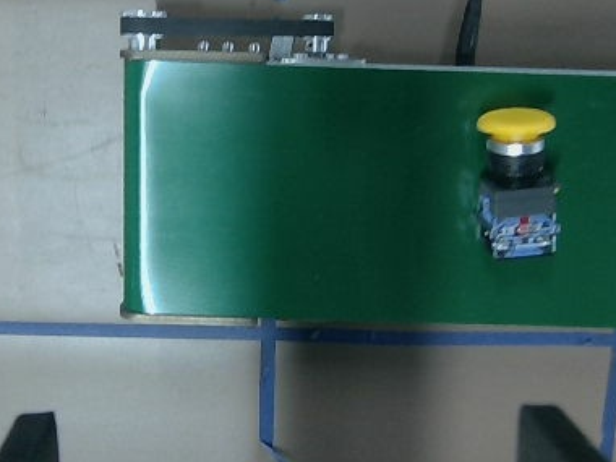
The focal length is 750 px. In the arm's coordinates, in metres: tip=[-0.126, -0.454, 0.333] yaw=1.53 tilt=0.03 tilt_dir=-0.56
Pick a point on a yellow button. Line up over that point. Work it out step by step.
Yellow button: at (516, 124)
Spot straight below the gripper: (256, 189)
Gap right in the image ≈ 0.142 m
Gap up in the image ≈ 0.035 m
Image right, in the arm's axes = (cos(yaw), sin(yaw)) = (cos(1.53), sin(1.53)) = (0.041, 0.999)
Image up, in the arm's axes = (-sin(yaw), cos(yaw)) = (-0.999, 0.041)
Move = gap right × image right + gap up × image up = 0.142 × (0.041, 0.999) + 0.035 × (-0.999, 0.041) = (-0.029, 0.143) m
Target = tip + move = (-0.126, -0.454) + (-0.029, 0.143) = (-0.155, -0.311) m
Distance to move = √((-0.029)² + 0.143²) = 0.146 m
Lined up already (within 0.02 m)? 0.146 ≥ 0.02, so no
